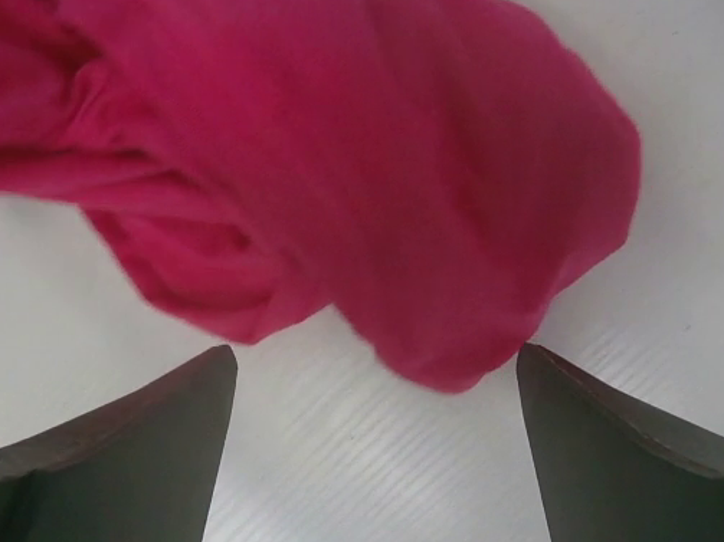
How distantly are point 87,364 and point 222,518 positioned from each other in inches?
3.60

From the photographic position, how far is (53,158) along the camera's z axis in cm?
21.0

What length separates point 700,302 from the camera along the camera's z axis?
0.20m

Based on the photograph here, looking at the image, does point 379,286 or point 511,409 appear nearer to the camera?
point 379,286

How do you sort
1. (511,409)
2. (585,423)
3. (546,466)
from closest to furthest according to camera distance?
1. (585,423)
2. (546,466)
3. (511,409)

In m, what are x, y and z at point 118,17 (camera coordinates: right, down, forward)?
(-0.082, -0.085, 0.196)

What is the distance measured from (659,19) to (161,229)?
7.50 inches

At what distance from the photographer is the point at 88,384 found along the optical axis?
0.824ft

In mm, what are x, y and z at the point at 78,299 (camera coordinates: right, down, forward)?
(-126, 13, 251)

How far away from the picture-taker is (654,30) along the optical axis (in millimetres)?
197

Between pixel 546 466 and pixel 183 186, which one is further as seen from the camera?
pixel 183 186

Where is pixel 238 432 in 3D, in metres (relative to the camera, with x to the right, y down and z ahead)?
(-0.053, 0.069, 0.237)

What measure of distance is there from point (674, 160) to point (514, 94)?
0.07 m

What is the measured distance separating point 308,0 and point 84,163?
3.91 inches

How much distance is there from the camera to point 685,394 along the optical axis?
0.649 feet

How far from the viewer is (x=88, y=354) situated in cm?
25.1

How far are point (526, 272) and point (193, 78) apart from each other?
0.411 feet

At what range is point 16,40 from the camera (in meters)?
0.21

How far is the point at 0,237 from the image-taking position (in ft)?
0.85

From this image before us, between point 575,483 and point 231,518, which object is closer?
point 575,483

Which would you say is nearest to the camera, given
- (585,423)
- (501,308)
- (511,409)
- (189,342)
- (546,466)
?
(585,423)

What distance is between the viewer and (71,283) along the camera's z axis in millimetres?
251

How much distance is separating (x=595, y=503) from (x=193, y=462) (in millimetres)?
81
